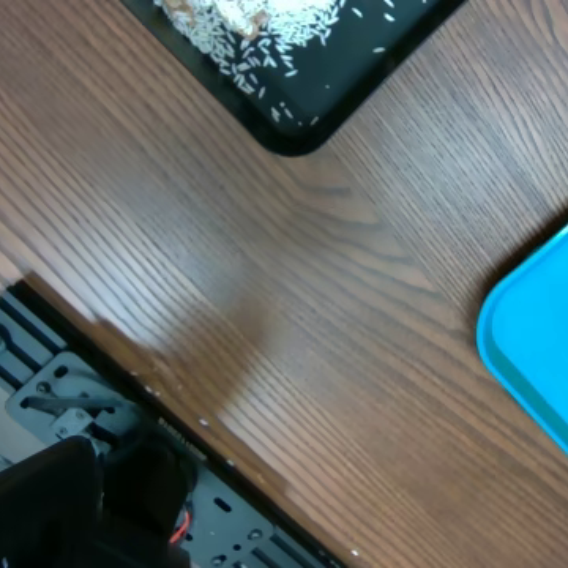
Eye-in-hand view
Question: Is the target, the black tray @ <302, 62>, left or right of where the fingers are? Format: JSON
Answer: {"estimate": "left"}

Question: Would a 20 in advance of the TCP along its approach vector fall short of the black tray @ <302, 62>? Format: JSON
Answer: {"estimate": false}

